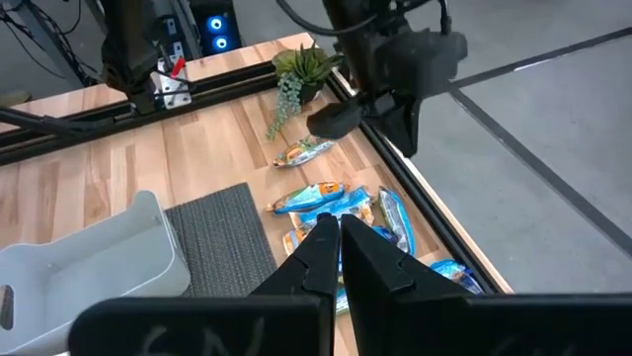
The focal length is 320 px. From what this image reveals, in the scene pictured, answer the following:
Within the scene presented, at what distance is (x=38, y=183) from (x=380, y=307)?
697 millimetres

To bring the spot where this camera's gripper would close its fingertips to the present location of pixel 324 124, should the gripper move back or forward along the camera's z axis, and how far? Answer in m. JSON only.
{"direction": "forward", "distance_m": 0.184}

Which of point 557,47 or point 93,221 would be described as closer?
point 93,221

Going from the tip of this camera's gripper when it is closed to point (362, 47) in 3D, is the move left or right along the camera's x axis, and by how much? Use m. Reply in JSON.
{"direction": "right", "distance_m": 0.034}

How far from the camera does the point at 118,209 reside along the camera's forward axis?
515mm

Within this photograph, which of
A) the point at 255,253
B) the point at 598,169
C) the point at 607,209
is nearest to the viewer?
the point at 255,253

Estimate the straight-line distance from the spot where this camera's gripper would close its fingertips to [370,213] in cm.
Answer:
37.7

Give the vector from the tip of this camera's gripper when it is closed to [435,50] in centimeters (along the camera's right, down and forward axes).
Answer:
(8.7, -11.9, 14.7)

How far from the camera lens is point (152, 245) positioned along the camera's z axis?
0.466 metres

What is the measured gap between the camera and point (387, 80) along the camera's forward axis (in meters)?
0.297

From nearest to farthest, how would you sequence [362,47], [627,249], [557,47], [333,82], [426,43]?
1. [426,43]
2. [362,47]
3. [333,82]
4. [627,249]
5. [557,47]

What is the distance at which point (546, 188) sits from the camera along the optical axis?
4.902 ft

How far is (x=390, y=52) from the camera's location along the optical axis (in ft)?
0.933

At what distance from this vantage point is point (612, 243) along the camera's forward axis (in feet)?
4.314

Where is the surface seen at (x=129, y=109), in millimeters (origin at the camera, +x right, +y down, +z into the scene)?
(-369, -135, 641)

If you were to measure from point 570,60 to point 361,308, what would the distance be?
2.739m

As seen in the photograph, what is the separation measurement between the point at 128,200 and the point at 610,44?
3.021 m

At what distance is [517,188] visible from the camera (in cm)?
150.0

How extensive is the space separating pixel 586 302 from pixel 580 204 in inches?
71.89

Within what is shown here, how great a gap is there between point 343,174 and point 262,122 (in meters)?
0.201

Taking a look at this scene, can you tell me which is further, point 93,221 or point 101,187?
point 101,187

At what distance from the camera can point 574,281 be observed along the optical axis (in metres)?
1.226

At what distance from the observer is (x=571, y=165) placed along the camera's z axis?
5.150 feet

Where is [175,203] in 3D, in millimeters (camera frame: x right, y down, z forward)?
(-224, 42, 519)

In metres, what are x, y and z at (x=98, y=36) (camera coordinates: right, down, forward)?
(-1.375, -0.896, 2.031)

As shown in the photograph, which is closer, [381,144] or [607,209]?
[381,144]

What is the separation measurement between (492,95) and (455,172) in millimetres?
687
